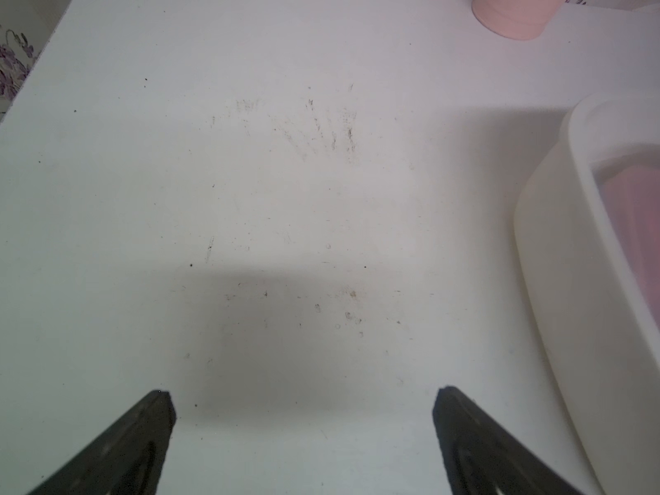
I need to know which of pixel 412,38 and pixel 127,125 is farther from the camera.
Pixel 412,38.
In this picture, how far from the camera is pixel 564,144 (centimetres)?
17.7cm.
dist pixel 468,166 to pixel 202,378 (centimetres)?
26.5cm.
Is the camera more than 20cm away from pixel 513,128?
Yes.
